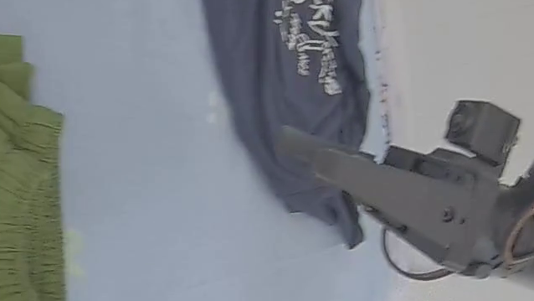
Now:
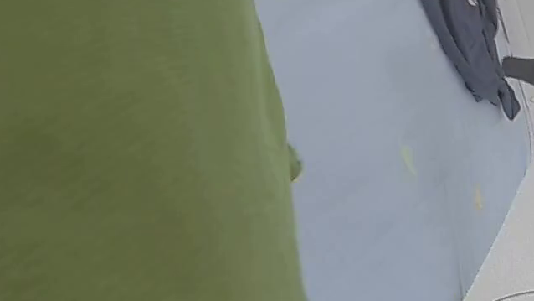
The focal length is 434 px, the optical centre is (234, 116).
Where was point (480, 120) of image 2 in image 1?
[290, 237]
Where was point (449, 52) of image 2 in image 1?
[245, 134]
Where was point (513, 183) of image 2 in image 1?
out of view
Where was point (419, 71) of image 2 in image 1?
[162, 139]
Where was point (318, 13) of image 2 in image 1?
out of view
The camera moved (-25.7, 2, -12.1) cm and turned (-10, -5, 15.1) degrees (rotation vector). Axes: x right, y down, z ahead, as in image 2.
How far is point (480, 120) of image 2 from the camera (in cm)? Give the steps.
Match in image 1: (290, 237)
Lens distortion: too large to triangulate
Depth by eye ~ 63.5 cm
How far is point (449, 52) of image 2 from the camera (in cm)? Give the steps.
Match in image 1: (245, 134)
Lens distortion: too large to triangulate
Depth by eye ~ 56.8 cm
